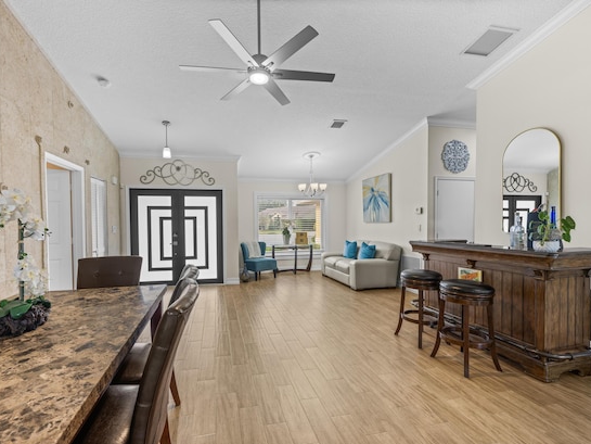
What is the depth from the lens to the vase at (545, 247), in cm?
239.8
